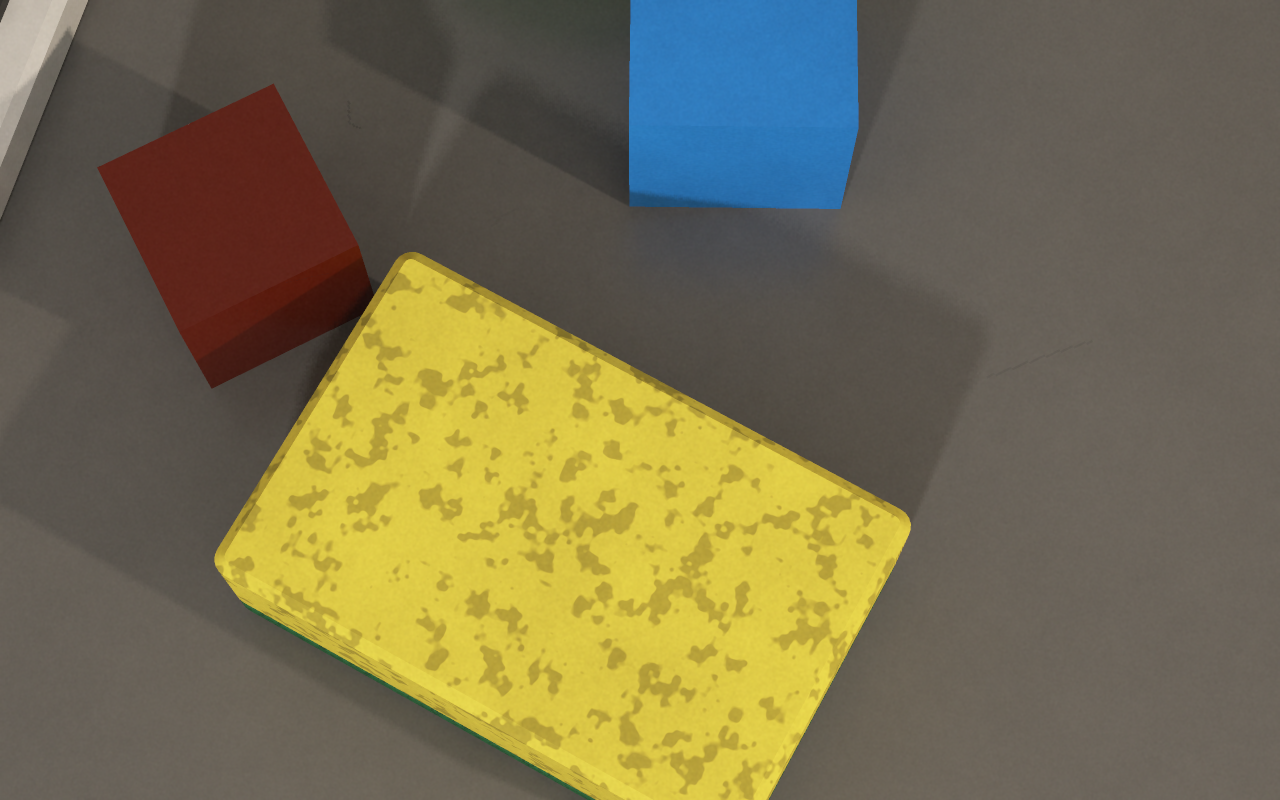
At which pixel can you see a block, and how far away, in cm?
(742, 103), 43.0 cm

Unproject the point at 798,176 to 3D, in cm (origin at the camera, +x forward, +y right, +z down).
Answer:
(45.1, 2.9, -4.0)

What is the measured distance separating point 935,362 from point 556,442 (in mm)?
79

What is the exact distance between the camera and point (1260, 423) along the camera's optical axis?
45.5cm

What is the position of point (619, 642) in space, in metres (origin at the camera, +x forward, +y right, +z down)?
(0.410, -0.003, 0.040)

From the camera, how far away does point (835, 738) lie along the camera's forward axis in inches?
17.26

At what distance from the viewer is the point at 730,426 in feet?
1.381

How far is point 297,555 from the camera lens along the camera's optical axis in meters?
0.414

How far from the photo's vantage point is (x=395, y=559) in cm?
41.4

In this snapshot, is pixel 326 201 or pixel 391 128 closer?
pixel 326 201

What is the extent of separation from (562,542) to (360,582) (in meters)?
0.034

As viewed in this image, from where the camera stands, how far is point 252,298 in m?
0.426

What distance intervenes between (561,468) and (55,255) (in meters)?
0.112

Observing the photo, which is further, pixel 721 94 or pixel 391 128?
pixel 391 128

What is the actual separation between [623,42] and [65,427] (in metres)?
0.127

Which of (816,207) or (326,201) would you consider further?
(816,207)

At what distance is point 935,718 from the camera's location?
439mm

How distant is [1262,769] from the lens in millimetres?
437
